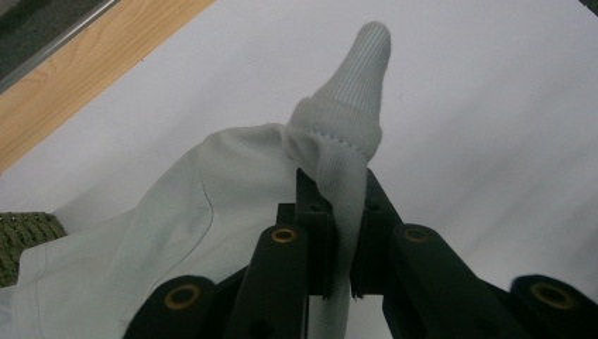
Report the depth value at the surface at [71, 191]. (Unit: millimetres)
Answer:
324 mm
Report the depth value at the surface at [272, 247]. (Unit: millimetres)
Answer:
70 mm
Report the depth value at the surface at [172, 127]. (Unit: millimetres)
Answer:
326 mm
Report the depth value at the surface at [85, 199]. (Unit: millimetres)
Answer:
321 mm
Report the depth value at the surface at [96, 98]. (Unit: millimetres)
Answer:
335 mm
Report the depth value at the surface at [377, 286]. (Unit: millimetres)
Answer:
82 mm
